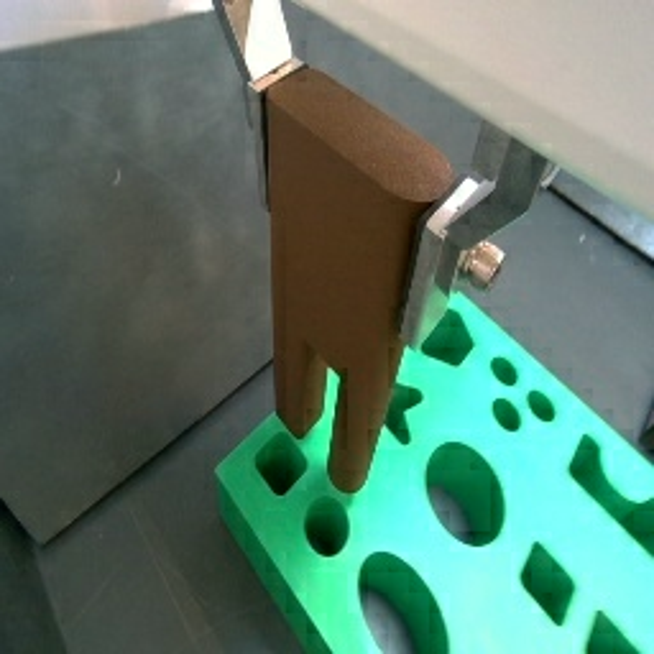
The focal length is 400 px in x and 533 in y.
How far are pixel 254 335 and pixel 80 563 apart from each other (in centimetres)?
16.8

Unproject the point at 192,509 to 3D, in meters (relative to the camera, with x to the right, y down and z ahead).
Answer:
(-0.089, 0.095, 0.280)

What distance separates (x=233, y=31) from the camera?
4.91 inches

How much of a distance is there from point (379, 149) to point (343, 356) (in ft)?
0.213

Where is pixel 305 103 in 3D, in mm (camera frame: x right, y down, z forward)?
(-5, -55, 128)

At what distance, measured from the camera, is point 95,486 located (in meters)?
0.268

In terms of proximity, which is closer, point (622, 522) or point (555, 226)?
point (622, 522)

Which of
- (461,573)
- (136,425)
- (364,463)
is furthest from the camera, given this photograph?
(136,425)

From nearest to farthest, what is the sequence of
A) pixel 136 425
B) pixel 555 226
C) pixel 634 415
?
pixel 136 425, pixel 634 415, pixel 555 226

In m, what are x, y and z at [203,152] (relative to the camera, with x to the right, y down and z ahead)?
(-0.087, -0.100, 0.300)

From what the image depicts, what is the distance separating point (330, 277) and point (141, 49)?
8.65 inches

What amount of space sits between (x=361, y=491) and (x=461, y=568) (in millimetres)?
66

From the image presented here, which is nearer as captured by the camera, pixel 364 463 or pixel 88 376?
pixel 364 463

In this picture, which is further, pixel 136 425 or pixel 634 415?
pixel 634 415

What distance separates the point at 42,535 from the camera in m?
0.251

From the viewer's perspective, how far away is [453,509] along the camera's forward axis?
0.986ft

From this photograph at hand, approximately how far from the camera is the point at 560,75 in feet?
0.208

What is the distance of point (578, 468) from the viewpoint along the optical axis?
308 millimetres

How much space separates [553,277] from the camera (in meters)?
0.472

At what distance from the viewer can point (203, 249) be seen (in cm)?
30.3

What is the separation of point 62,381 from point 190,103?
16.9cm

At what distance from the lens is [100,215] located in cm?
26.0

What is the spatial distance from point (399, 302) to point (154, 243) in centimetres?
21.0
